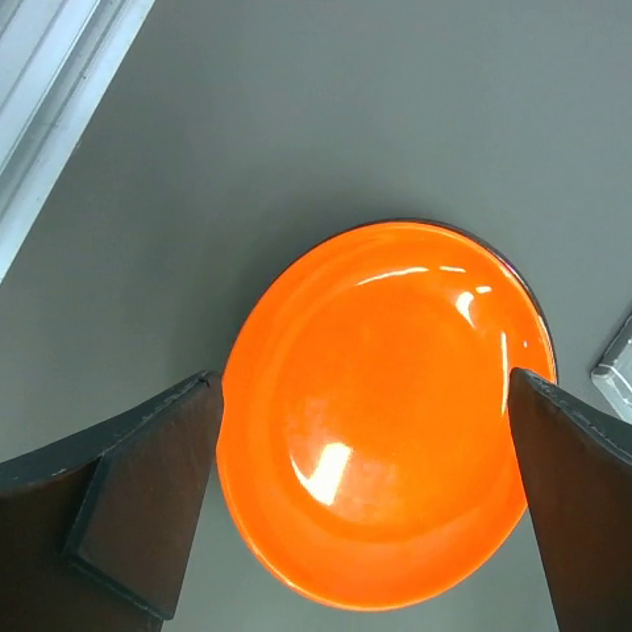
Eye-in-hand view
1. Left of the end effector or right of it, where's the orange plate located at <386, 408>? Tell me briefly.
Right.
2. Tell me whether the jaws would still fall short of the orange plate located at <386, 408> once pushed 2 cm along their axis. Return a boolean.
True
